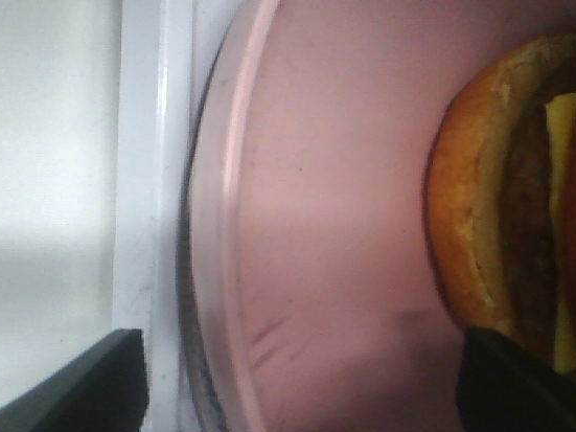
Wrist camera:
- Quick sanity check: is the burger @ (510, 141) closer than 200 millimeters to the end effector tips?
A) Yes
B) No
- A
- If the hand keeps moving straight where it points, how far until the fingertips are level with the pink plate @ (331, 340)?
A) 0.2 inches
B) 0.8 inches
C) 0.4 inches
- B
